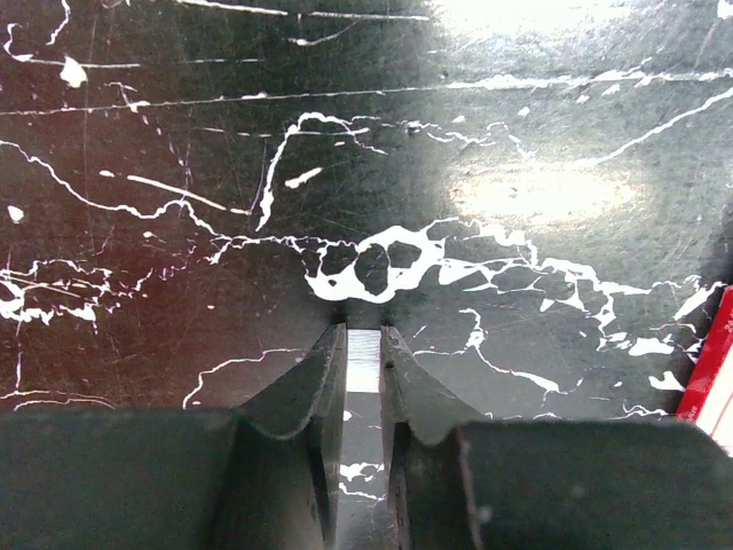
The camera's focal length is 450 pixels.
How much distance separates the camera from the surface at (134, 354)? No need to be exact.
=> Approximately 158 mm
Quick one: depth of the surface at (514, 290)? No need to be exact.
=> Approximately 143 mm
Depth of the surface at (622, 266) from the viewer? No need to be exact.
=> Approximately 139 mm
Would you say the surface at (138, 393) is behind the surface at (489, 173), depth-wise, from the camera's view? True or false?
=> True
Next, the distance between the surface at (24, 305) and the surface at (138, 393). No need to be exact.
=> Approximately 48 mm
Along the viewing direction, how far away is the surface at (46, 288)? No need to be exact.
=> Approximately 146 mm
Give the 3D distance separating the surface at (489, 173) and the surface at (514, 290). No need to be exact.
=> Approximately 40 mm
